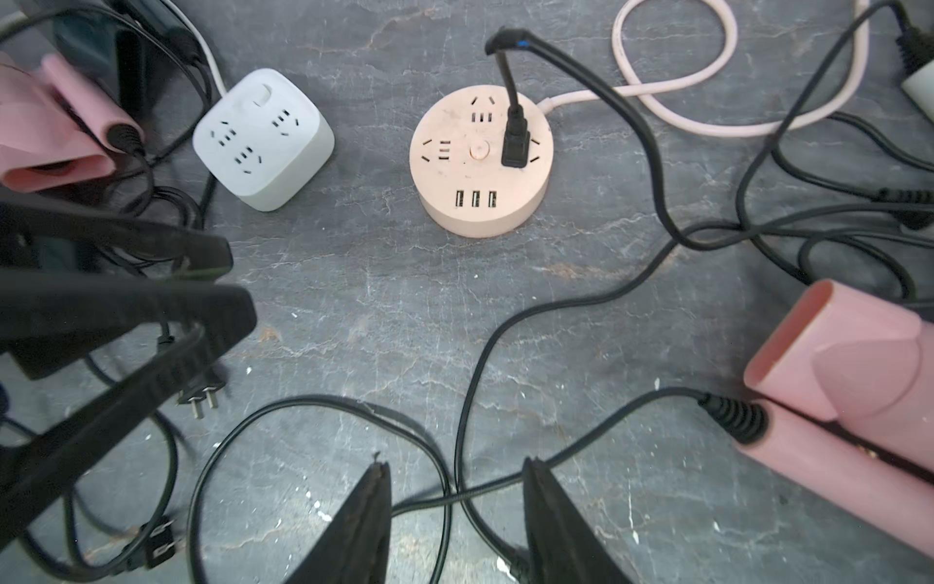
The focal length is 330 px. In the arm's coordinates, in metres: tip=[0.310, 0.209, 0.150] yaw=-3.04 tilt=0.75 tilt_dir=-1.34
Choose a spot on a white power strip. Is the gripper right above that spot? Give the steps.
White power strip: pixel (262, 139)
Spot straight below the gripper: (482, 427)
Offset right in the picture ~ -0.178 m
Offset up in the picture ~ 0.208 m
Picture right, in the arm's axes = (cos(yaw), sin(yaw)) = (cos(-3.04), sin(-3.04)) = (-0.995, -0.101)
Picture up, in the arm's axes = (-sin(yaw), cos(yaw)) = (0.101, -0.995)
Move = offset right * picture right + offset up * picture up = -0.178 * (-0.995, -0.101) + 0.208 * (0.101, -0.995) = (0.198, -0.189) m
Target = tip + move = (0.310, 0.209) + (0.198, -0.189) = (0.508, 0.020) m
Length of the move = sqrt(0.198**2 + (-0.189)**2) = 0.274 m
Lined up (within 0.02 m)? 0.274 >= 0.02, so no
